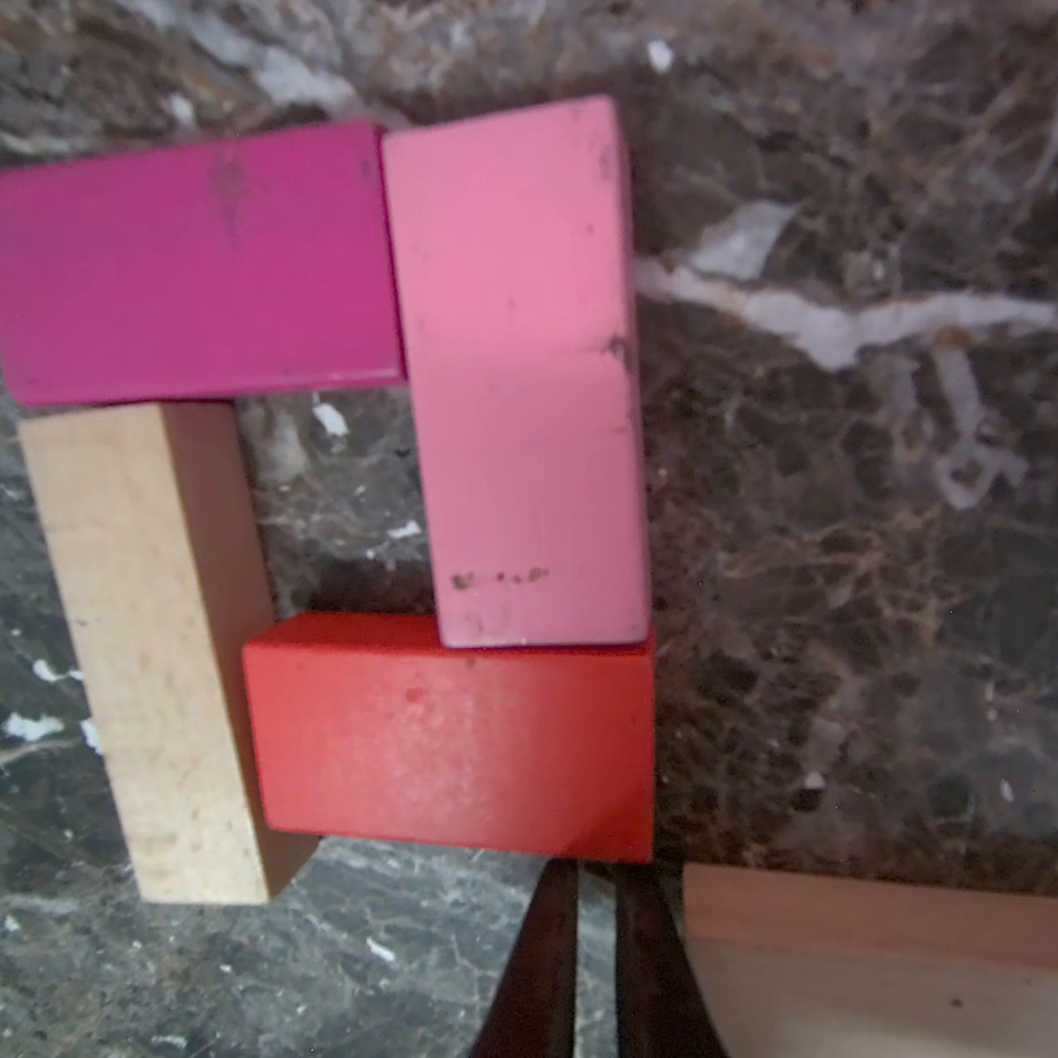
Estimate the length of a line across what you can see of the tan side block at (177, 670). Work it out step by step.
Actual span: about 7.5 cm
Endpoints: (123, 407), (226, 903)
Span in the image = sqrt((226 - 123)^2 + (903 - 407)^2) = 507 px
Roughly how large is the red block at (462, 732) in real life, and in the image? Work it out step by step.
Actual span: about 6.0 cm
Endpoints: (251, 714), (654, 750)
Span in the image = sqrt((654 - 251)^2 + (750 - 714)^2) = 405 px
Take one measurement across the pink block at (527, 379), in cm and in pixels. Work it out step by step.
Actual span: about 2.9 cm
Endpoints: (412, 392), (635, 367)
Span in the image = sqrt((635 - 412)^2 + (392 - 367)^2) = 224 px
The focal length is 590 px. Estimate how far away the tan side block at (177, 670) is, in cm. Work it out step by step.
Depth = focal length * actual span / span in the image = 590 * 7.5 / 507 = 8.7 cm
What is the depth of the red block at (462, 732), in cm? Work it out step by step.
Depth = focal length * actual span / span in the image = 590 * 6.0 / 405 = 8.7 cm
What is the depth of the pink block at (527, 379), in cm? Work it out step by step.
Depth = focal length * actual span / span in the image = 590 * 2.9 / 224 = 7.6 cm
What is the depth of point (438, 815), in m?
0.087
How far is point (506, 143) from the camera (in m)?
0.069
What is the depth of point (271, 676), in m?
0.087
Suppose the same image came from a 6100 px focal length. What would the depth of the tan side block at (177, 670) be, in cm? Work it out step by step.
Depth = focal length * actual span / span in the image = 6100 * 7.5 / 507 = 90.2 cm
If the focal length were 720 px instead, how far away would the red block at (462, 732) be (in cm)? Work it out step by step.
Depth = focal length * actual span / span in the image = 720 * 6.0 / 405 = 10.7 cm
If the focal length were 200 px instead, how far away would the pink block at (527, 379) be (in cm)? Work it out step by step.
Depth = focal length * actual span / span in the image = 200 * 2.9 / 224 = 2.6 cm
